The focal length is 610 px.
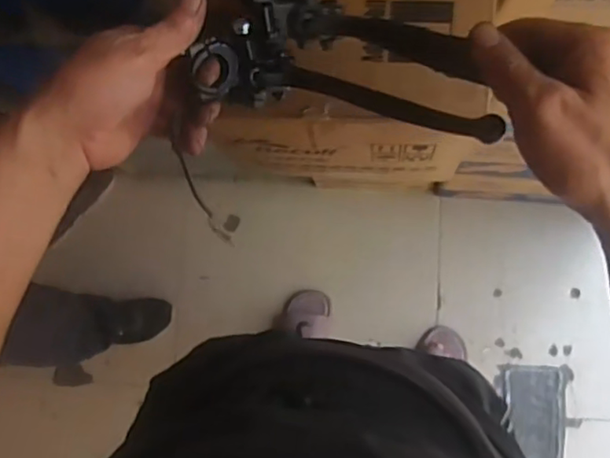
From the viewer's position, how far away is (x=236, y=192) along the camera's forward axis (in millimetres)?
1456

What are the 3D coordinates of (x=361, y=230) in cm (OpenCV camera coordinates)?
(13.5, 0.5, 143.9)

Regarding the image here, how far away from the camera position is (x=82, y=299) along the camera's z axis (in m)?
1.19

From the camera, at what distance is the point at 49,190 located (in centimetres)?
36.5

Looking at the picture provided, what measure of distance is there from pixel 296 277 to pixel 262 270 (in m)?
0.09

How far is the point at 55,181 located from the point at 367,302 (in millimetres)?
1132

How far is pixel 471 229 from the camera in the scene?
1.35m

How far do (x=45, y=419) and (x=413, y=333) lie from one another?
0.91 meters

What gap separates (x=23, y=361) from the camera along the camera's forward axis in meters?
1.13

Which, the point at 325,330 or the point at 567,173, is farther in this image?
the point at 325,330

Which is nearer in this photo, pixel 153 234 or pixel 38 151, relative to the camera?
pixel 38 151

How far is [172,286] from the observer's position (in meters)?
1.44

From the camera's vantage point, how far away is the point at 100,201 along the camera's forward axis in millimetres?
1436

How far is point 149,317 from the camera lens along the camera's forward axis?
135.6cm

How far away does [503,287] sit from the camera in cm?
134.7

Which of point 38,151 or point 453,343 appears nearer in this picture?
point 38,151

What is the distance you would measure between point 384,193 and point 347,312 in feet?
0.96

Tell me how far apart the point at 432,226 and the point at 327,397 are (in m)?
1.08

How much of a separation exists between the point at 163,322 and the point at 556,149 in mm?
1216

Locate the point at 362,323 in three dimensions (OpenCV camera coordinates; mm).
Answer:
(137, 225, 1439)

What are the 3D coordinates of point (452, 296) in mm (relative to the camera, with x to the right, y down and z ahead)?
(332, 152, 1370)

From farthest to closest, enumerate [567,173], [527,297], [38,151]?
[527,297] → [38,151] → [567,173]

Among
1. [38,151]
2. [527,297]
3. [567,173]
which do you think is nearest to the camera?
[567,173]
